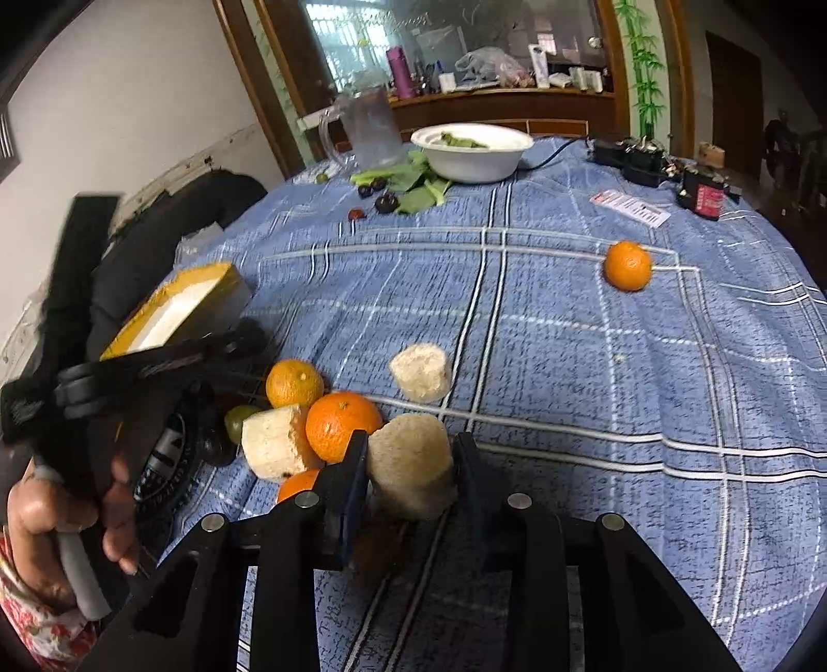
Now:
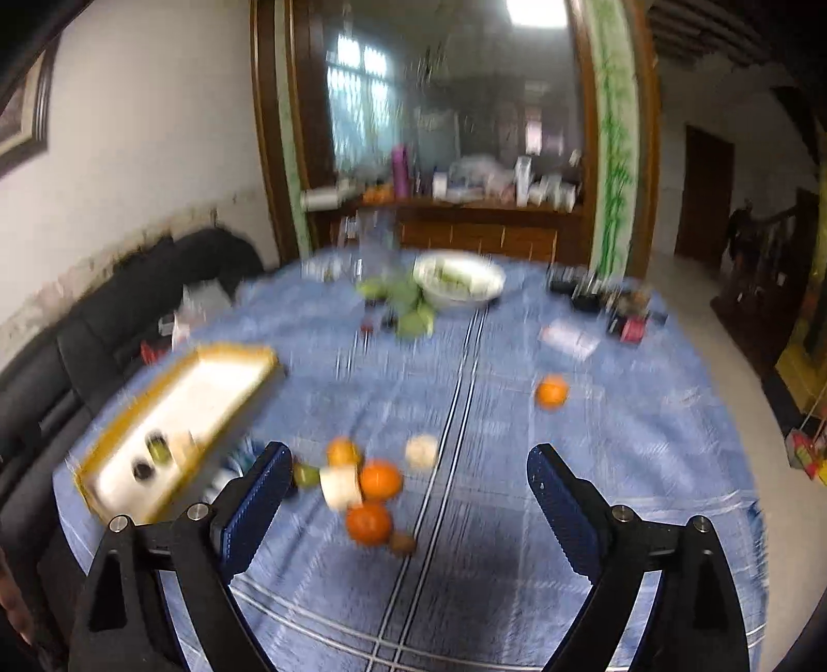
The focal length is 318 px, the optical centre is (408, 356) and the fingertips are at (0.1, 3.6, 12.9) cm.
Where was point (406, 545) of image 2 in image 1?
[383, 555]
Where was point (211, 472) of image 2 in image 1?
[155, 434]
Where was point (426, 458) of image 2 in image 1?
[429, 379]
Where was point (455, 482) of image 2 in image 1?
[483, 412]
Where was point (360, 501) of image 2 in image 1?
[301, 464]
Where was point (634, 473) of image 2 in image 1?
[763, 401]
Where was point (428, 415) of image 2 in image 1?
[437, 307]
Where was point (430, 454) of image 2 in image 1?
[436, 372]
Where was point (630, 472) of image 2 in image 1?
[758, 398]
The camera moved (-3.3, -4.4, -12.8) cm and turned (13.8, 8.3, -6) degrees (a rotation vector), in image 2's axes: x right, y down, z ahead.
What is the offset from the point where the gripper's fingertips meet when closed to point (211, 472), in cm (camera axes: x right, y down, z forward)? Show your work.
In image 1: (155, 434)
Lens distortion: too large to triangulate
Depth: about 26.0 cm
Right of the camera: about -19.9 cm
Down from the camera: about 11.7 cm
Offset = (right, down, depth) - fingertips = (-19.9, 11.7, 26.0) - (0.1, 3.6, 12.9) = (-20.0, 8.1, 13.1) cm
Between the fingers? no
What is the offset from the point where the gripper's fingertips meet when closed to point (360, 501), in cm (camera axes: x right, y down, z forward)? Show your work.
In image 1: (301, 464)
Lens distortion: small
Without the rotation = (301, 464) rotated by (-13.8, -8.3, 6) degrees = (211, 553)
Parallax in x = 211 - 360 = -149 px
Pixels from centre = 211 - 408 = -197 px
Depth = (focal length * move right - pixels from centre * move ahead) / parallax = (318 * (-3.3) - (-197) * (-12.8)) / (-149) = (-1049.4 - 2521.6) / (-149) = -3571 / (-149) = 24.0 cm
Right of the camera: about -4.0 cm
Down from the camera: about 11.9 cm
Offset = (right, down, depth) - fingertips = (-4.0, 11.9, 24.0) - (0.1, 3.6, 12.9) = (-4.1, 8.3, 11.1) cm
Between the fingers? no
